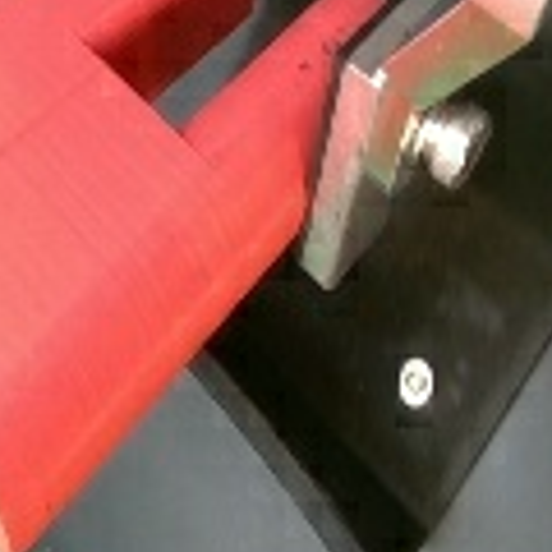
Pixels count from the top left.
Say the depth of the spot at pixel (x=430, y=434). The camera is 0.224 metres from the spot at pixel (x=430, y=434).
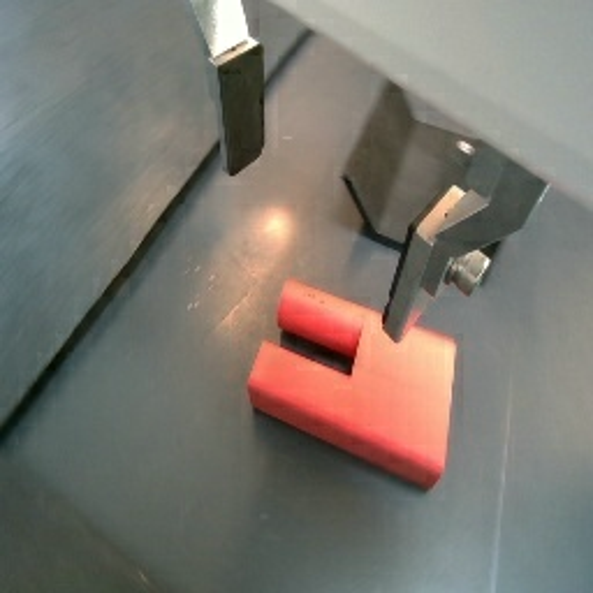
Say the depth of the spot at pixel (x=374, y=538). The camera is 0.175 metres from the spot at pixel (x=374, y=538).
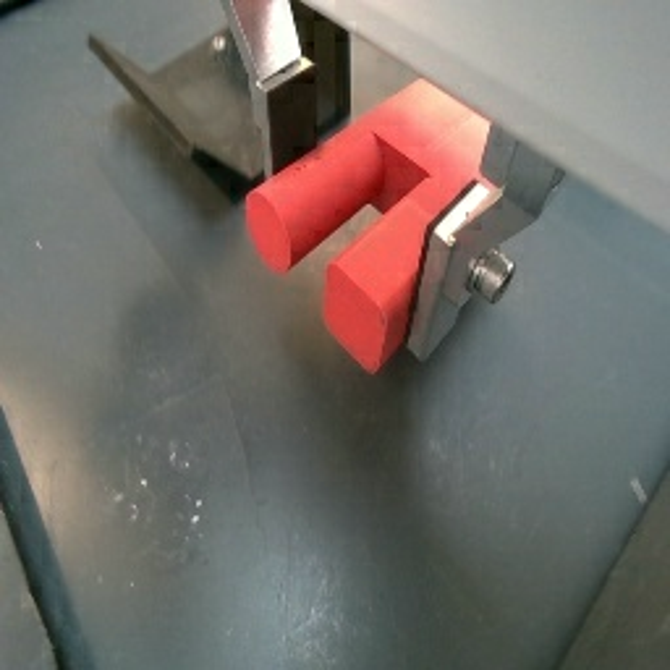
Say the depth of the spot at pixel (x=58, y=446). The camera is 0.169 metres from the spot at pixel (x=58, y=446).
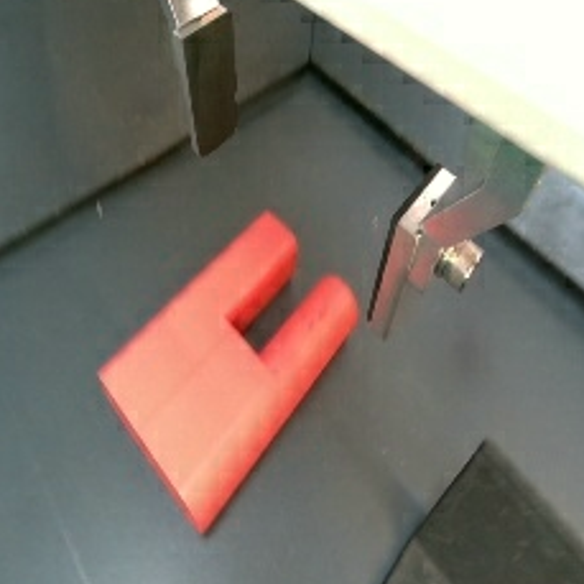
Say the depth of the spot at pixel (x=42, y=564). The camera is 0.144 metres from the spot at pixel (x=42, y=564).
